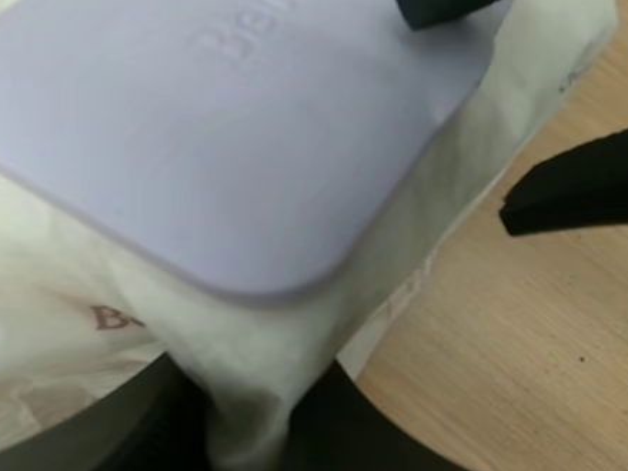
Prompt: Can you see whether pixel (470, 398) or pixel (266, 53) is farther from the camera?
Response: Pixel (470, 398)

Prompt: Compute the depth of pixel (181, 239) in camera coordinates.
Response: 7.8cm

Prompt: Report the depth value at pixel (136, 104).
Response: 8.4cm

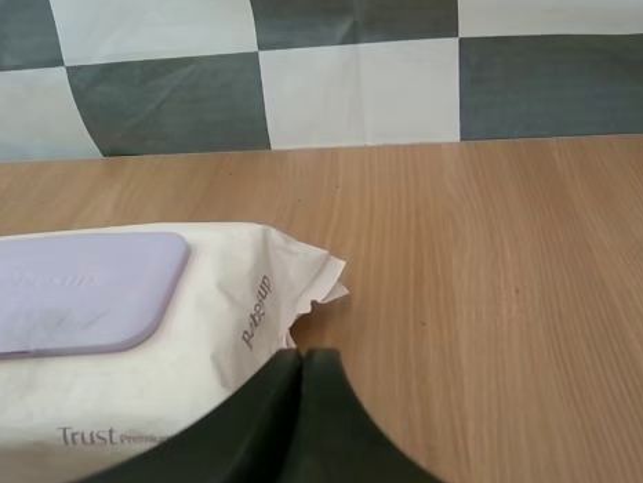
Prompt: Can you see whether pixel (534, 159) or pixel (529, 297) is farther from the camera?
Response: Pixel (534, 159)

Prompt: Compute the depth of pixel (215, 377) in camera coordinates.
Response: 18.8cm

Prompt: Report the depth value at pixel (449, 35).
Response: 38.2cm

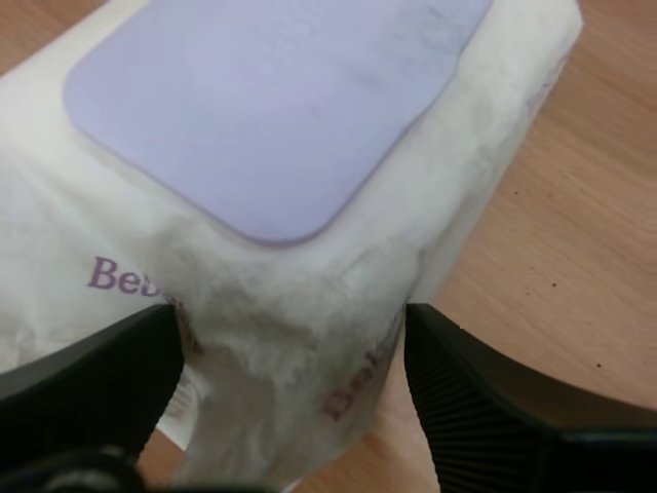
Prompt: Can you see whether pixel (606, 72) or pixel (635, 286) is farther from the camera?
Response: Pixel (606, 72)

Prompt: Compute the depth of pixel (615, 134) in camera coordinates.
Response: 19.9cm

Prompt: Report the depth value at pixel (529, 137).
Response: 19.1cm

